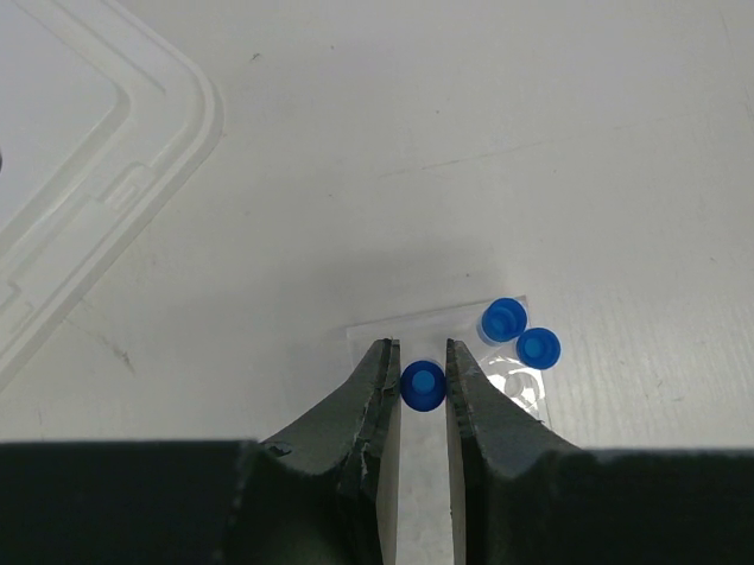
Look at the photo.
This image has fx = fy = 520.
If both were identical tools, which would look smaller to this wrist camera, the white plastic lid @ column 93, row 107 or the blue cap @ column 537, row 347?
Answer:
the white plastic lid
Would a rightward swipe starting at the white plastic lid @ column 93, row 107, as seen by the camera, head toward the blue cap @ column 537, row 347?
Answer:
yes
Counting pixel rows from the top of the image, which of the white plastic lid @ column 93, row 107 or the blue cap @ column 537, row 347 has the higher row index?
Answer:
the blue cap
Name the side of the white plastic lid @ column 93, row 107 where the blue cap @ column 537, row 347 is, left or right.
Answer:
right
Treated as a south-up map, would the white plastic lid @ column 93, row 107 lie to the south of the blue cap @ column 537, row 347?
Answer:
yes
